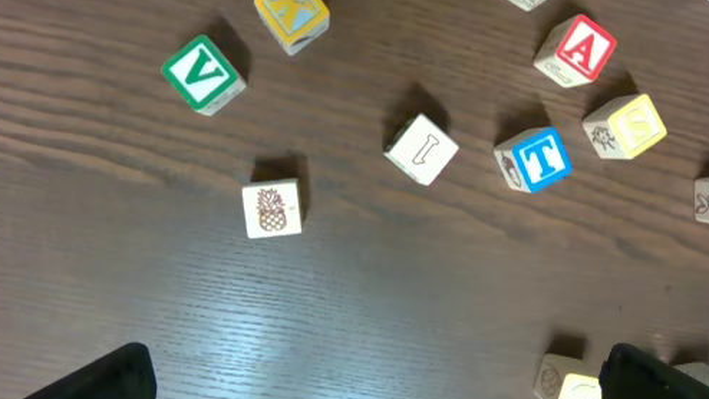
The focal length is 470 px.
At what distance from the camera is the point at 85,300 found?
0.954ft

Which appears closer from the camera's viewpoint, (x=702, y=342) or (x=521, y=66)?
(x=521, y=66)

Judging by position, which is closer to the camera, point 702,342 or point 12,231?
point 12,231

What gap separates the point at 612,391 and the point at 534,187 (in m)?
0.200

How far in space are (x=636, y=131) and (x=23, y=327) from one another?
39.2 centimetres

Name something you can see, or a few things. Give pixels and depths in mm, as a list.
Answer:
- pineapple cube (271, 211): 263 mm

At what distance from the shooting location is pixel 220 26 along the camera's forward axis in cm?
28.1

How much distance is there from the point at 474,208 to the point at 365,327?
0.106 meters

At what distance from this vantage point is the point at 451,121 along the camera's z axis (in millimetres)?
296

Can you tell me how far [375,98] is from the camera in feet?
0.955

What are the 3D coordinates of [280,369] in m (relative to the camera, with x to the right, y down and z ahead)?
(-0.048, 0.111, 0.304)

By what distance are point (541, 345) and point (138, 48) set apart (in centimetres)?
32.2

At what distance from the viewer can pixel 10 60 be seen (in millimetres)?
274

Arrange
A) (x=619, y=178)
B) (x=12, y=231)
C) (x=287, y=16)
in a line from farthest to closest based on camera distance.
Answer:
(x=619, y=178) > (x=12, y=231) > (x=287, y=16)

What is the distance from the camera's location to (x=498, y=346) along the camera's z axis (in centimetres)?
31.5

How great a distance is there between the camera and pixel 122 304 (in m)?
0.293

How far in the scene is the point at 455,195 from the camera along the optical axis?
0.988 feet

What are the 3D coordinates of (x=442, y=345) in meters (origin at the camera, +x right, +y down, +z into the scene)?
(0.060, 0.099, 0.311)
